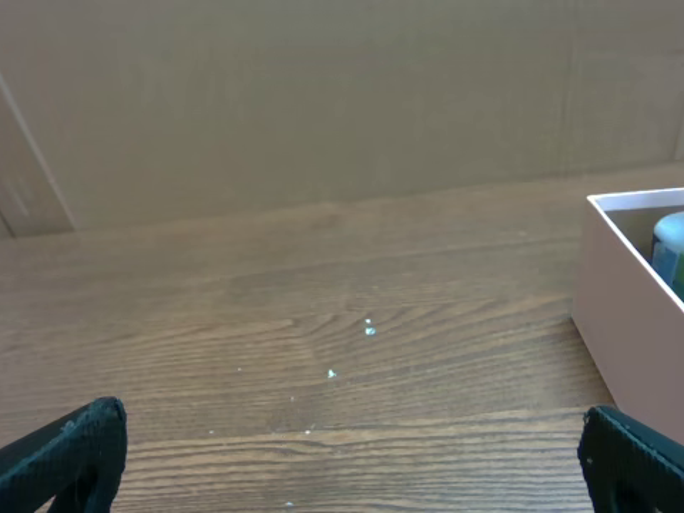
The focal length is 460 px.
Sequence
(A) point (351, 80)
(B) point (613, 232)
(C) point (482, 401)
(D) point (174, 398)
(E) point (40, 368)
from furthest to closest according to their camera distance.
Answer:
1. (A) point (351, 80)
2. (E) point (40, 368)
3. (D) point (174, 398)
4. (C) point (482, 401)
5. (B) point (613, 232)

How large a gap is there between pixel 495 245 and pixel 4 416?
1.465ft

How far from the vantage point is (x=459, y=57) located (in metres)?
0.52

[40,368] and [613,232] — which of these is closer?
[613,232]

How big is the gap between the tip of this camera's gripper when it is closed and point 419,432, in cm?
21.0

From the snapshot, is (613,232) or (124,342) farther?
(124,342)

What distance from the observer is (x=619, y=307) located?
0.27 metres

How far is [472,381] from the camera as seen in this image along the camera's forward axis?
316 millimetres

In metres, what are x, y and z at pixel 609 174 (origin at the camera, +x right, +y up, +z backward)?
(0.339, 0.104, -0.571)

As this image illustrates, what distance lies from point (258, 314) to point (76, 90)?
1.225 feet

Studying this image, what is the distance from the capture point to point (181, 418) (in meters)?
0.33

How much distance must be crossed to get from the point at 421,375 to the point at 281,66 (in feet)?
1.28

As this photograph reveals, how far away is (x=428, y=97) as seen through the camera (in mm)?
547

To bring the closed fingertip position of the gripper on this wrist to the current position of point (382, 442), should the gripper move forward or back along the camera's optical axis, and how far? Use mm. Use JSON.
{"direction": "forward", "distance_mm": 188}

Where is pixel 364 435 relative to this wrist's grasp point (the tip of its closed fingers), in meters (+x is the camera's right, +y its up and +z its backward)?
(0.012, -0.079, -0.196)

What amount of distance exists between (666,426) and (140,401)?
33.8cm

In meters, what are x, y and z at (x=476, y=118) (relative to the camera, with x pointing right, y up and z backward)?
(0.165, 0.168, -0.558)

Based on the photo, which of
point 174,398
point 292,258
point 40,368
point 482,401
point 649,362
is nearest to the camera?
point 649,362

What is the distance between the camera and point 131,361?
0.39 meters

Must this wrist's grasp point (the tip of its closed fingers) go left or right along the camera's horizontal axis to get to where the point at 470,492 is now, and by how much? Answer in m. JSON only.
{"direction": "right", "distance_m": 0.068}

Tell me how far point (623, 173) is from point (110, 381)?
0.61 metres

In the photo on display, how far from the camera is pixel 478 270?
0.43 metres

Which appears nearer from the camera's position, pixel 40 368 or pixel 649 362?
pixel 649 362

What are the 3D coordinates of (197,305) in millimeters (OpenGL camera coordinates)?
(-139, -48, -452)

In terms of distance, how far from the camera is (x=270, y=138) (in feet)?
1.91

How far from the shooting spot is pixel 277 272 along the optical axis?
1.589 ft

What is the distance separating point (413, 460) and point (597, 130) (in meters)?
0.49
